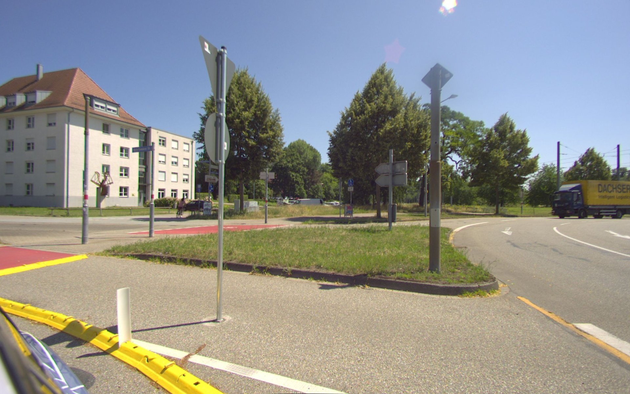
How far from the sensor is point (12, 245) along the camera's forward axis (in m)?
10.2

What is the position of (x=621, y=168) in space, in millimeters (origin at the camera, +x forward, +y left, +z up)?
(39559, -37690, 3147)

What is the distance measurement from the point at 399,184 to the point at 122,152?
155 feet

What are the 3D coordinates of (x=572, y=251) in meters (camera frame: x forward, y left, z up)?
(9.46, -7.58, -1.56)

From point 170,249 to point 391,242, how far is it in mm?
6205

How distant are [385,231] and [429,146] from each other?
1357 centimetres

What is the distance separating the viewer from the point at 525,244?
36.5 feet

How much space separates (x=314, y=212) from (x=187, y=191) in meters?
35.1

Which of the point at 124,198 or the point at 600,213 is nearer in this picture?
the point at 600,213

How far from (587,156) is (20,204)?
3107 inches

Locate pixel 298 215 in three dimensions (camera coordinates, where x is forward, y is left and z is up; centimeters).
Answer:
(2902, 106, -169)

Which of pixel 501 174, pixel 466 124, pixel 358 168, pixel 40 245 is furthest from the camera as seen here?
pixel 466 124

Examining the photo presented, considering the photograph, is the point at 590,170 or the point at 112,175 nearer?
the point at 112,175

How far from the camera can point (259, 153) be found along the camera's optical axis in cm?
2625

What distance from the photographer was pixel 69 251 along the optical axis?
357 inches

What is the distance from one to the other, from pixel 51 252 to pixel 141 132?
46047 mm

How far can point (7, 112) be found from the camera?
135ft

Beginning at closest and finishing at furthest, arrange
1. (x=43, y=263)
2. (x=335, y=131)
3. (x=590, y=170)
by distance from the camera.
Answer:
(x=43, y=263) → (x=335, y=131) → (x=590, y=170)

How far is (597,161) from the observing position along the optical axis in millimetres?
48272

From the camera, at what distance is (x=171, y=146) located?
179 feet

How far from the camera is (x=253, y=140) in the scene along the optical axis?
85.3 ft

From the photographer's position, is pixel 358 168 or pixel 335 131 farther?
pixel 335 131

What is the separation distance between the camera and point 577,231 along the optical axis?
15638 millimetres
